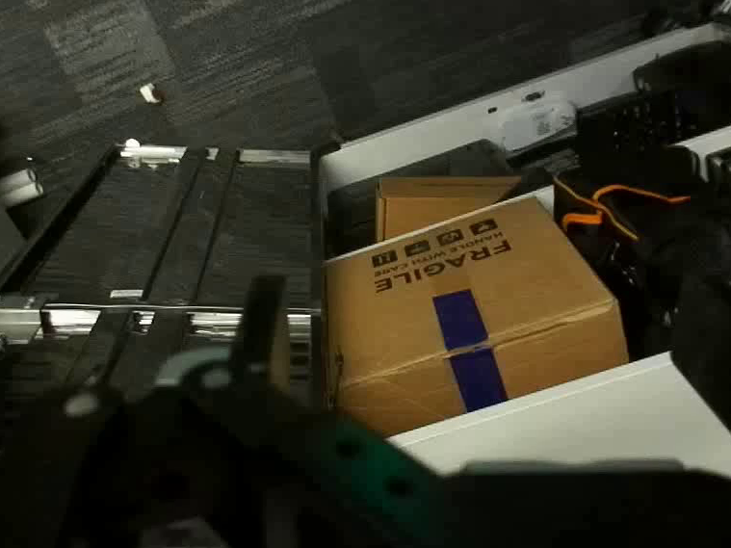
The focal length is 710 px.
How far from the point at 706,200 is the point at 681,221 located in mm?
96

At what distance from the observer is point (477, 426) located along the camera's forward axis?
732 mm

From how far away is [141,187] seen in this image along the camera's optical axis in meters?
1.332

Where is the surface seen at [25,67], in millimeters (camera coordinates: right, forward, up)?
(-829, 1726, 503)

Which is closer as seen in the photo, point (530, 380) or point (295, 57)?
point (530, 380)

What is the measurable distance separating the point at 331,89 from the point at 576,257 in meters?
1.034

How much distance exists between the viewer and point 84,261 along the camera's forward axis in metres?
1.034

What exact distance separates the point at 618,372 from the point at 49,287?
73.3 centimetres

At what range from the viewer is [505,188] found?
1.276 meters

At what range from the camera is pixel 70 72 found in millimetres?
1737

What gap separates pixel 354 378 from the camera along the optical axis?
84.5 centimetres

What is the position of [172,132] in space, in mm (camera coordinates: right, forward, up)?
(-493, 1810, 363)

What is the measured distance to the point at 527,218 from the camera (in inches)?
41.69

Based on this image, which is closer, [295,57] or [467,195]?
[467,195]

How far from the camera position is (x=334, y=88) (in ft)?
5.870

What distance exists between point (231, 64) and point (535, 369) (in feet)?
4.034

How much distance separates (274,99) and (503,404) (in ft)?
4.121

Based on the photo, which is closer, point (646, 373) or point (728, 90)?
point (646, 373)

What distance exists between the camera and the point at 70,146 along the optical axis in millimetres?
1807

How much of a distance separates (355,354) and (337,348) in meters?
0.034

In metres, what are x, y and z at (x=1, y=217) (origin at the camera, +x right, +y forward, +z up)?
(-0.802, 1.563, 0.125)

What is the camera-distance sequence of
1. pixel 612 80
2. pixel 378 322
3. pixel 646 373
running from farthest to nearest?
pixel 612 80 → pixel 378 322 → pixel 646 373

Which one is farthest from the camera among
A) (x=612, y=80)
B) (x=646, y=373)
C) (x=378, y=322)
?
(x=612, y=80)
